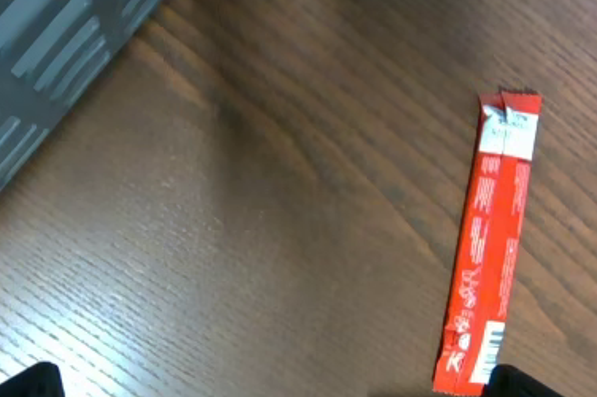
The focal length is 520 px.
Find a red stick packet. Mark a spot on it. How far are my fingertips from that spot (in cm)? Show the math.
Where the fingertips would meet: pixel (263, 393), depth ≈ 9.5 cm
Red stick packet: pixel (510, 108), depth ≈ 26.3 cm
Forward = object depth − fingertip depth = 26.3 − 9.5 = 16.8 cm
Right of the fingertips ≈ 12.4 cm
Down from the fingertips ≈ -8.6 cm
Total distance = √(forward² + right² + down²) = √(16.8² + 12.4² + (-8.6)²) = 22.6 cm
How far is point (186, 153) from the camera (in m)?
0.25
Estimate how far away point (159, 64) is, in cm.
24.5
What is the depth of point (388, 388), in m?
0.26
